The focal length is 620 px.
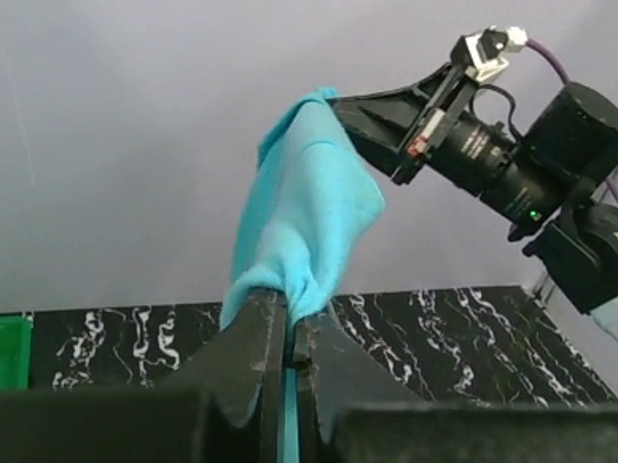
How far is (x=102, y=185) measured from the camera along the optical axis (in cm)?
85.0

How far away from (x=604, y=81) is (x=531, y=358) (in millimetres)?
486

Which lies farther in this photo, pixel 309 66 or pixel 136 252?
pixel 136 252

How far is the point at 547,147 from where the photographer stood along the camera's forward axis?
0.475m

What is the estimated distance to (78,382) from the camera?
0.851 meters

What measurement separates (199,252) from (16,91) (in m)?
0.362

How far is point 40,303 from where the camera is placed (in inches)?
37.01

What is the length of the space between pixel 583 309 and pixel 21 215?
70.7 cm

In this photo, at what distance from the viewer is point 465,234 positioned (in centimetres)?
114.0

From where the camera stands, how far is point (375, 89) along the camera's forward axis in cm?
89.2

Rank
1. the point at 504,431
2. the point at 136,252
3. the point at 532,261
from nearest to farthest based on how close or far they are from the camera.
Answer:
the point at 504,431 → the point at 136,252 → the point at 532,261

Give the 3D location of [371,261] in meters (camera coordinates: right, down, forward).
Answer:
(0.111, 0.053, 1.108)

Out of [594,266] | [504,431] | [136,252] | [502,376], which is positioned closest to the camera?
[504,431]

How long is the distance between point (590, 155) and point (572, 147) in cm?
1.4

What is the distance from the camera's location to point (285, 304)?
12.0 centimetres

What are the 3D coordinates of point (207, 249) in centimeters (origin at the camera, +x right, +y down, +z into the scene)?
(-15.9, 2.7, 97.7)

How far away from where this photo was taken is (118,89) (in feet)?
2.544

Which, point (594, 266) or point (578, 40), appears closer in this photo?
point (594, 266)

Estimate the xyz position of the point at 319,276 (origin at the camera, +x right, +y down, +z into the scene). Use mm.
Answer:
(2, 10, 141)

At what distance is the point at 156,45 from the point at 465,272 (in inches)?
28.90

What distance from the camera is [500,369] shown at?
1.053 m

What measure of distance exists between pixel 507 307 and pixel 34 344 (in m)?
0.836

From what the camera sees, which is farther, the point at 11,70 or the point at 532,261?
the point at 532,261
